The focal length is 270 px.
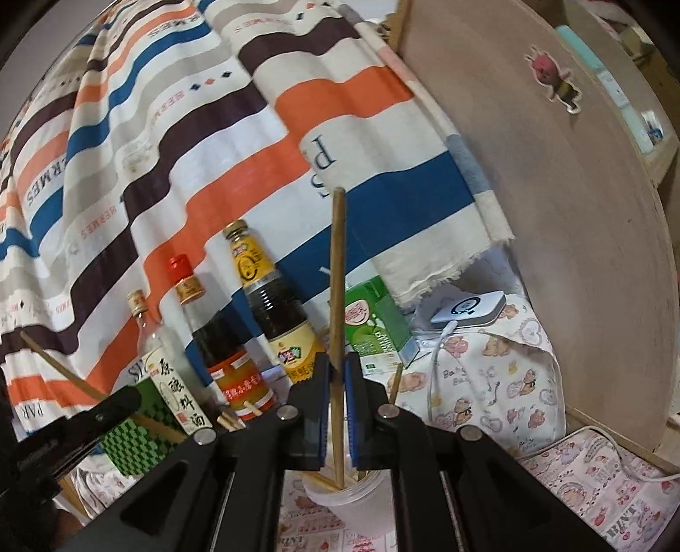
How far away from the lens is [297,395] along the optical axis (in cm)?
8.8

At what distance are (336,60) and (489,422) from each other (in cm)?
48.9

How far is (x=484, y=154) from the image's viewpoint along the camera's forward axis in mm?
219

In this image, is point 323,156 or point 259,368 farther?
point 259,368

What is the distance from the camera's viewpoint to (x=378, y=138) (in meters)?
0.255

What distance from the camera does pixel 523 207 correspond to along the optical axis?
209mm

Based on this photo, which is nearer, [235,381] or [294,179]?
[235,381]

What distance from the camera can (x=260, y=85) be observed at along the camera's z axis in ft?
0.842

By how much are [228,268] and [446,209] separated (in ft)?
0.881

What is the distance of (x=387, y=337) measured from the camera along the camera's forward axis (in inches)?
11.14

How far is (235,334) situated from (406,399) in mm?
232

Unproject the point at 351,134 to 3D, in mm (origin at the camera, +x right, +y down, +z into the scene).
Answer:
(11, -139, 236)

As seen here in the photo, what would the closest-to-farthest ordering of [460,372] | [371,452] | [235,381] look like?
[371,452] < [460,372] < [235,381]

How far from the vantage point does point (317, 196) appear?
1.110ft

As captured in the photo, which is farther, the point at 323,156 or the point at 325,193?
the point at 325,193

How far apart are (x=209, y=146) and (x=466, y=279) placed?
42.3 centimetres

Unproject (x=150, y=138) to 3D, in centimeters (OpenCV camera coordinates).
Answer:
(-31.6, -23.8, 32.5)

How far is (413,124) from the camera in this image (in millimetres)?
258

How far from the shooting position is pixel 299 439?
0.068 meters

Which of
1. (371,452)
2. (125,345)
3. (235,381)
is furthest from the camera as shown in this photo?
(125,345)

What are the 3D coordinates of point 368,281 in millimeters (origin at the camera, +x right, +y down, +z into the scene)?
(31, 5, 290)

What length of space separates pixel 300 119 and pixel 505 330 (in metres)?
0.317

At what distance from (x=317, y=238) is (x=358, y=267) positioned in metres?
0.064
